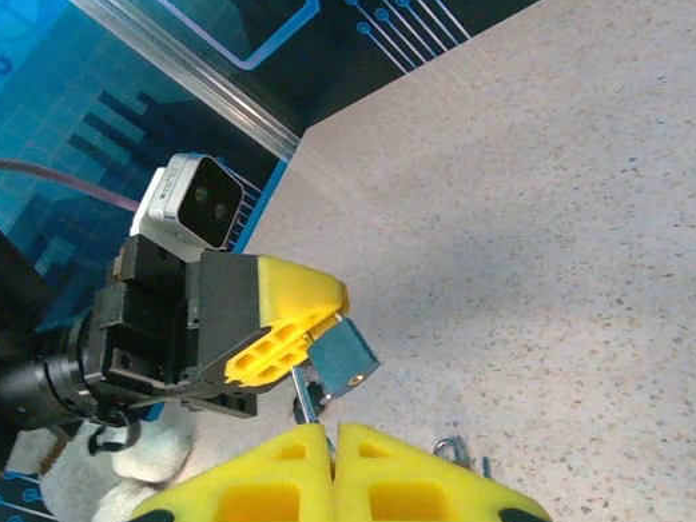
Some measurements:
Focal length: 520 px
Operator: Tell me the distance from the camera to point x=392, y=54. Reply in plain English.
Robot: Point x=392, y=54 lies at roughly 69.7 cm from the camera.
Operator: Tell me the distance from the camera to point x=663, y=8. Reply in plain English.
Robot: Point x=663, y=8 lies at roughly 40.3 cm from the camera.
Operator: Tell me the distance from the camera to point x=437, y=450. Reply in plain English.
Robot: Point x=437, y=450 lies at roughly 33.2 cm from the camera.
Operator: Tell me the distance from the camera to point x=695, y=144. Reply in plain English.
Robot: Point x=695, y=144 lies at roughly 31.8 cm from the camera.
Operator: Tell me the distance from the camera to point x=199, y=514. Reply in plain English.
Robot: Point x=199, y=514 lies at roughly 6.3 cm from the camera.
Operator: Tell me the distance from the camera to point x=301, y=215. Reply in plain English.
Robot: Point x=301, y=215 lies at roughly 73.2 cm from the camera.
